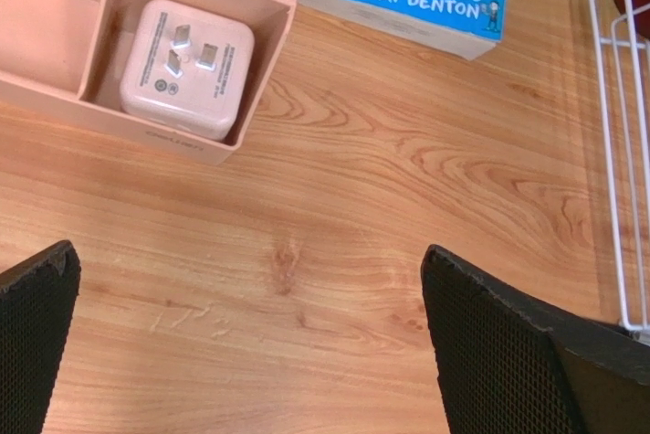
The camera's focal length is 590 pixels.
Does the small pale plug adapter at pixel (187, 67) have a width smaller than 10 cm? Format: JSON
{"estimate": true}
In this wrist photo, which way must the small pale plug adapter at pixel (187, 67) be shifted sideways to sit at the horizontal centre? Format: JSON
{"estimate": "right"}
